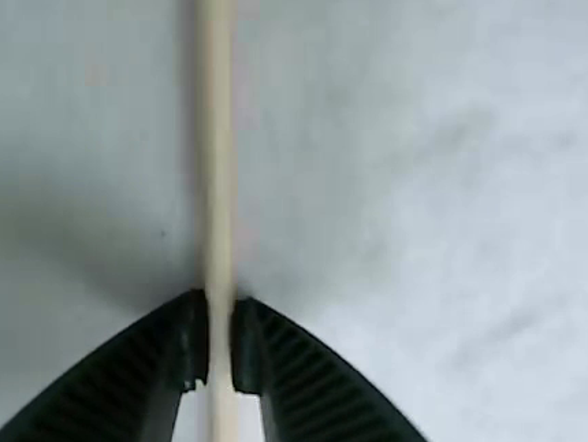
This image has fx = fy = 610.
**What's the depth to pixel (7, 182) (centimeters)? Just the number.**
11.3

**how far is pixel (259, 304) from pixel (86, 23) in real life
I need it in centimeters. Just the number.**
6.0

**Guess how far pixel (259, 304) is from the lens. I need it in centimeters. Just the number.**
12.1

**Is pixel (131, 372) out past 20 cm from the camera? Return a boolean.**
false

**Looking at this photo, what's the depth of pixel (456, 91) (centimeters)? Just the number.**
11.5

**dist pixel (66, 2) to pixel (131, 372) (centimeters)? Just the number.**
6.4

